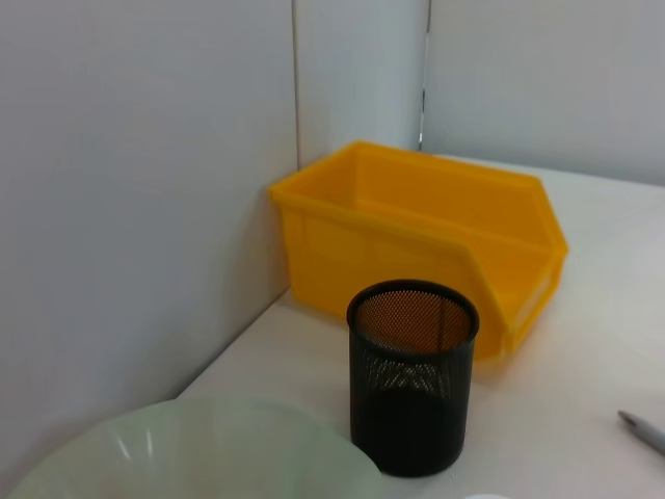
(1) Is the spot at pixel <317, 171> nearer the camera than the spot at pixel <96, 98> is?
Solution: No
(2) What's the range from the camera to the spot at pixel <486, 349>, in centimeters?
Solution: 47.7 centimetres
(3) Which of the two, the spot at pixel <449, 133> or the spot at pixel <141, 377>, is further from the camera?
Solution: The spot at pixel <449, 133>
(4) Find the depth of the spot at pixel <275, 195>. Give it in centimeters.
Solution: 53.5 centimetres
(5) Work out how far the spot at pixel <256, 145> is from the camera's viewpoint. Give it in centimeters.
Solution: 51.6 centimetres
